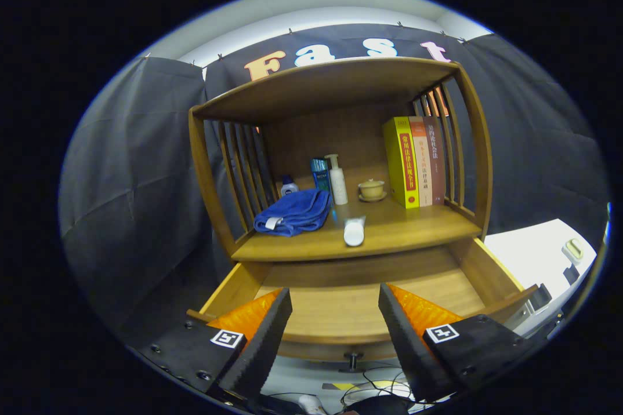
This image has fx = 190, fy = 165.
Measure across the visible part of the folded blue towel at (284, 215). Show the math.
Actual span ≈ 20.8 cm
Edge pixels: (253, 224), (330, 204)
Span in pixels = √((330 - 253)² + (224 - 204)²) = 80 px
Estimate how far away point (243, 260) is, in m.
0.37
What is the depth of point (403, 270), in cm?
41.4
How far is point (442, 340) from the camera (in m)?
0.06
